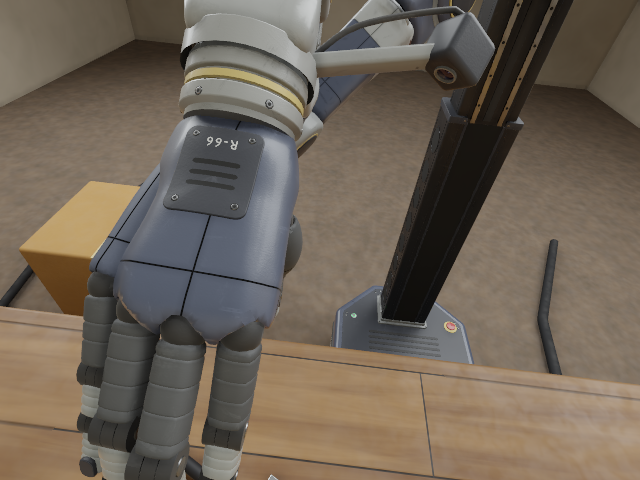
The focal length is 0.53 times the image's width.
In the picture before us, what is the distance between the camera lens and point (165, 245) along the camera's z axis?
13.0 centimetres

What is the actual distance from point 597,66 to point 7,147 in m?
6.096

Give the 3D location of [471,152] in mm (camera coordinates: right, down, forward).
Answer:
(355, -205, 812)

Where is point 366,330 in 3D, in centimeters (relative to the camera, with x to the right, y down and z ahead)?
(16.9, 32.9, 126.1)

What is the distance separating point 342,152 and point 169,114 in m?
1.551

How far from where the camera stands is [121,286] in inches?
4.98

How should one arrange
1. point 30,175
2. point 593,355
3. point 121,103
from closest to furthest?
point 593,355
point 30,175
point 121,103

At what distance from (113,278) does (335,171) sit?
8.031 ft

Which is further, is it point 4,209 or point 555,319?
point 4,209

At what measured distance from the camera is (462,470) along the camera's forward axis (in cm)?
45.2

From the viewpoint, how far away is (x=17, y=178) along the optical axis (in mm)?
2168

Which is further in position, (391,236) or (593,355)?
(391,236)

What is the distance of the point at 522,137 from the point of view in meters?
3.217

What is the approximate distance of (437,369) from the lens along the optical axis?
553 millimetres

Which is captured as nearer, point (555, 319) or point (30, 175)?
point (555, 319)

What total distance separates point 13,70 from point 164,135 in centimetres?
151.2

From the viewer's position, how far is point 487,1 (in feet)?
2.185

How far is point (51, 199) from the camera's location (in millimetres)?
2045

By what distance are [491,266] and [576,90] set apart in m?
3.964

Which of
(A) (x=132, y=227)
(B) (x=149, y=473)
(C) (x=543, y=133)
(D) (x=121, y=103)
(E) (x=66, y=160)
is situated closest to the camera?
(B) (x=149, y=473)

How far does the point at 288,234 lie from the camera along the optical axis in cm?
15.1

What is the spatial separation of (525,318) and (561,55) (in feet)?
13.666

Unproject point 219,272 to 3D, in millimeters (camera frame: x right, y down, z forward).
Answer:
(-37, 12, 127)
